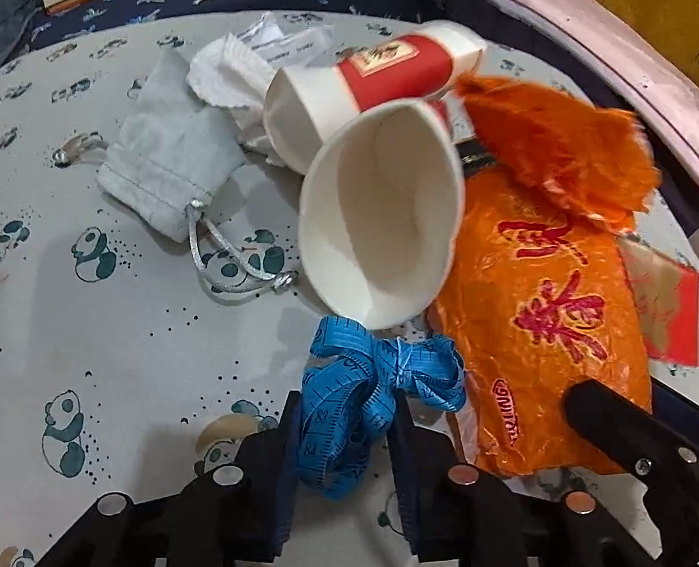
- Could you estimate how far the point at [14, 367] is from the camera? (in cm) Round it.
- approx. 12 centimeters
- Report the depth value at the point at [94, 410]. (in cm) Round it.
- approx. 12 centimeters
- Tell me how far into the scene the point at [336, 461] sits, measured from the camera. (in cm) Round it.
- approx. 11 centimeters
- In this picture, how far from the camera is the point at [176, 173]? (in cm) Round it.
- approx. 15 centimeters
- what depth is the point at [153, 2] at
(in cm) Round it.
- approx. 38 centimeters
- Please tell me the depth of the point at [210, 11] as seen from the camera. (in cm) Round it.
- approx. 39 centimeters
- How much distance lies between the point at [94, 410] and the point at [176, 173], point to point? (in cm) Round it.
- approx. 10 centimeters
